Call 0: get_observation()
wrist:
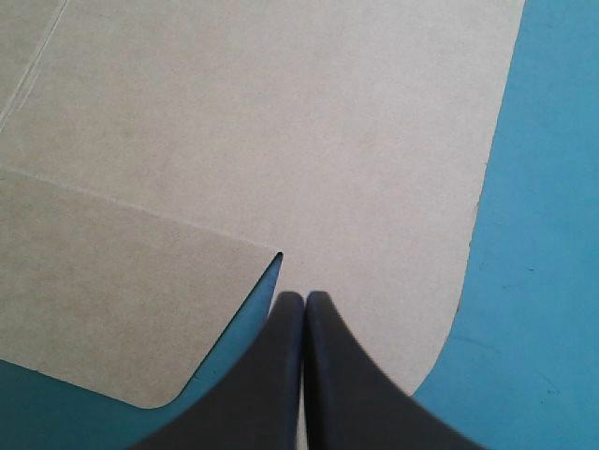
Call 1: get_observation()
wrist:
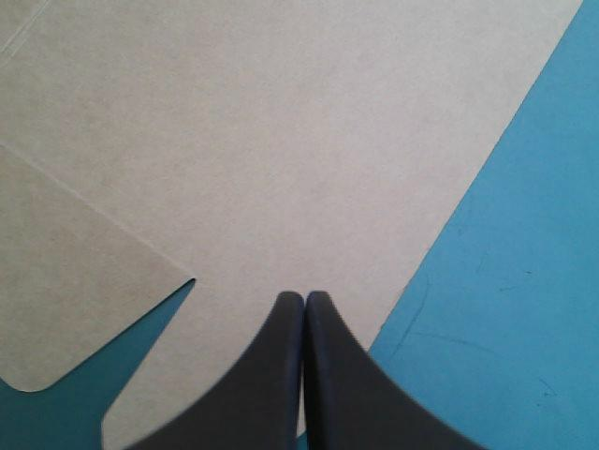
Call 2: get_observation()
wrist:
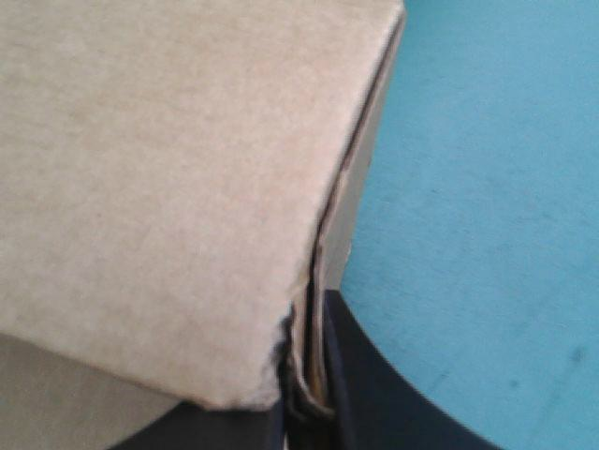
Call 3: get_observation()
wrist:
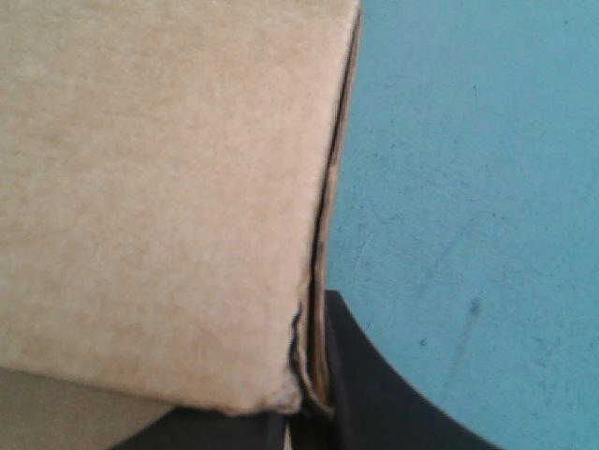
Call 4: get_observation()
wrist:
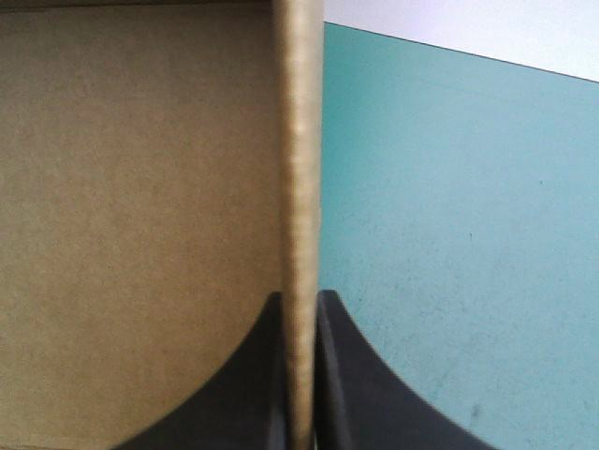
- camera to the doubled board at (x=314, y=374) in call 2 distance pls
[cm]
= 8.6
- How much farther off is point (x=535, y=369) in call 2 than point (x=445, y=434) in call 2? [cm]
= 18.8
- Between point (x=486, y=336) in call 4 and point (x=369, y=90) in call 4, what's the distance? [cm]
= 28.1
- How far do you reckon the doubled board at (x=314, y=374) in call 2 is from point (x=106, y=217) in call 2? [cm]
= 4.7
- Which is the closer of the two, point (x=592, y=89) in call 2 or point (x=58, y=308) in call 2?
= point (x=58, y=308) in call 2
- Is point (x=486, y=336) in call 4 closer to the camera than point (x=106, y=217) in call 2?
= no
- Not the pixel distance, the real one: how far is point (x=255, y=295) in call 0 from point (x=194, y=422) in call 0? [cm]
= 19.0
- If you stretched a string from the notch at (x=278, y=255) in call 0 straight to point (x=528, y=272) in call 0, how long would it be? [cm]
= 14.1
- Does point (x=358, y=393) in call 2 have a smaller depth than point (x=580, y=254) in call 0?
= yes
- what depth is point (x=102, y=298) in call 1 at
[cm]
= 25.1
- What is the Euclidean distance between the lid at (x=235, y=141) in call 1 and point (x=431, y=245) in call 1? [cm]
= 13.0
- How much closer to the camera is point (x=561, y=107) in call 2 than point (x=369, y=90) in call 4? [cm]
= 22.1
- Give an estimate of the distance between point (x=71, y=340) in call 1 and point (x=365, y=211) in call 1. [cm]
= 17.3
